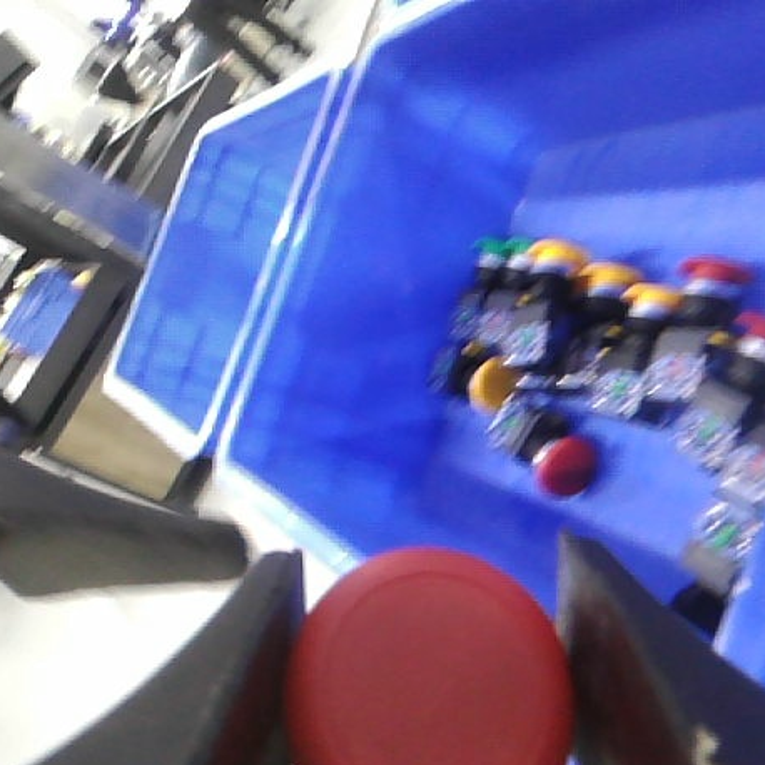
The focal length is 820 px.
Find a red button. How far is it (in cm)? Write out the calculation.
Position in the image: (430, 692)
Endpoints: (288, 674), (568, 674)
Size in pixels = 568 - 288 = 280 px
True size: about 3.3 cm
Depth = focal length * true size / size in pixels = 820 * 3.3 / 280 = 9.7 cm
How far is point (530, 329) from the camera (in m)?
0.498
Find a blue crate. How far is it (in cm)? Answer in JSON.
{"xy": [248, 174], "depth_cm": 97.9}
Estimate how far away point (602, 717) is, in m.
0.092
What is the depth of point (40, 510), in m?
0.182
